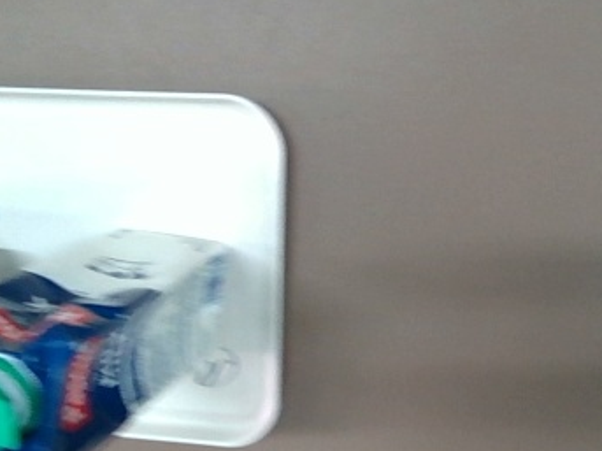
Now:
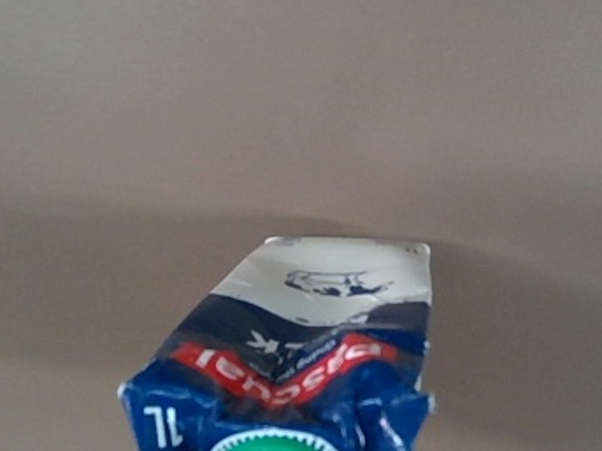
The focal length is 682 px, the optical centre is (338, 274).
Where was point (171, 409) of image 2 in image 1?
moved
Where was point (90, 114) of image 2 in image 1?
out of view
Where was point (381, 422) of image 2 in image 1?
moved
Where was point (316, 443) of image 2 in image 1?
moved
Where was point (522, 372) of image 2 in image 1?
out of view
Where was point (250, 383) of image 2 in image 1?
moved
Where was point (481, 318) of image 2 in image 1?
out of view
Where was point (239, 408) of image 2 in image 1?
moved
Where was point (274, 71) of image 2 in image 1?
out of view
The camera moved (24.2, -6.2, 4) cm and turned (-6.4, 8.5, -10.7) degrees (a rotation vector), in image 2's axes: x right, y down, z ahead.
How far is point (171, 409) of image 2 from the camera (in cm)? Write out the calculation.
Match in image 1: it moved, so can't triangulate
Depth ≈ 13.5 cm
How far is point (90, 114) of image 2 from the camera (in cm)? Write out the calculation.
Match in image 1: out of view, so can't triangulate
Depth ≈ 33.5 cm
